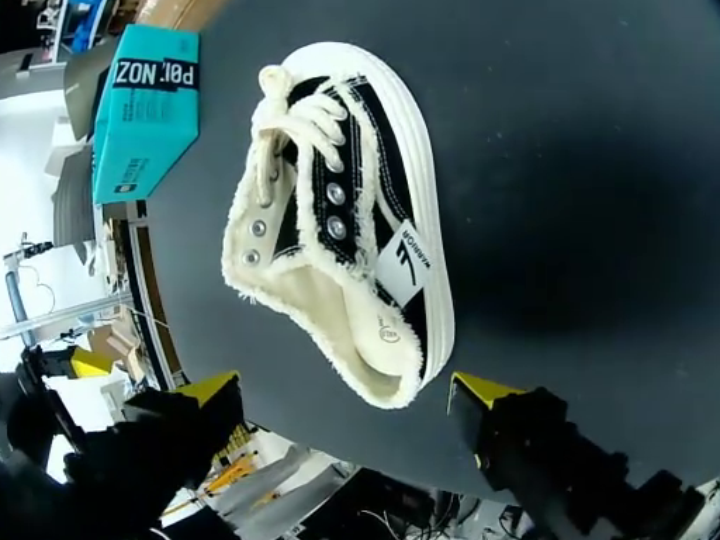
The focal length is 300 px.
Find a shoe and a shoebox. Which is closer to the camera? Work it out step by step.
Shoe: at (332, 243), depth ≈ 12.6 cm
Shoebox: at (145, 124), depth ≈ 30.6 cm
Compare the depths: 12.6 < 30.6
Closer to the camera: shoe
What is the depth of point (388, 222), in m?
0.154
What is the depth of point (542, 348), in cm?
15.2
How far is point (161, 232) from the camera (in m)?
0.551
